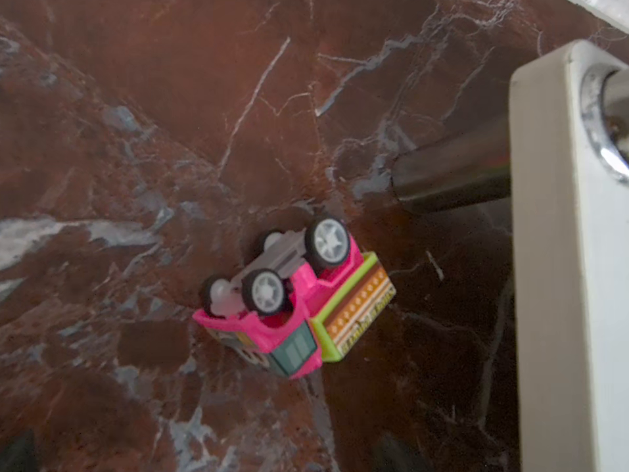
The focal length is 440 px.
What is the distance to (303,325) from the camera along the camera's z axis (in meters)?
0.118

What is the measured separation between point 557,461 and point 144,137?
0.408 feet

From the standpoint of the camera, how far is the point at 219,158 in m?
0.139

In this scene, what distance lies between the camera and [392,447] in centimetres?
9.5

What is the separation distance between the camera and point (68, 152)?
11.1 cm

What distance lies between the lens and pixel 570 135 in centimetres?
12.3

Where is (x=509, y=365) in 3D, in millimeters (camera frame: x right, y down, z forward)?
(73, 47, 200)

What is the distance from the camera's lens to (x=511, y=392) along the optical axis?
0.199 m

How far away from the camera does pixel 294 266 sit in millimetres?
120

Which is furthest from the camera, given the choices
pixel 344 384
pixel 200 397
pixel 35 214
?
pixel 344 384

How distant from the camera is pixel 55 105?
0.110 m

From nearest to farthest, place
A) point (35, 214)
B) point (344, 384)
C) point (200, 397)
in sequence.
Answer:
point (35, 214) → point (200, 397) → point (344, 384)

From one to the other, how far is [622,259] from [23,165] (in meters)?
0.150

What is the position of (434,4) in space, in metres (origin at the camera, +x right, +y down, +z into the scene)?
(0.052, -0.099, 0.215)

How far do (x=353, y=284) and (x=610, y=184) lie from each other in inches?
2.58

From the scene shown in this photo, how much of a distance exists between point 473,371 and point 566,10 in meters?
0.208

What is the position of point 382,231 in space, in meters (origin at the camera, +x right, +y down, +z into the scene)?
(0.023, -0.002, 0.174)

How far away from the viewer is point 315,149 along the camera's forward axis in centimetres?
16.2

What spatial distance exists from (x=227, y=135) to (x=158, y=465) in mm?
93

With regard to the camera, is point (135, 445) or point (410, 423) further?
point (410, 423)

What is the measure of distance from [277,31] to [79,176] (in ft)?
0.293

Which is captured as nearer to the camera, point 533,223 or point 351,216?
point 533,223

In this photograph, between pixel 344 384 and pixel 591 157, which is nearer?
pixel 591 157
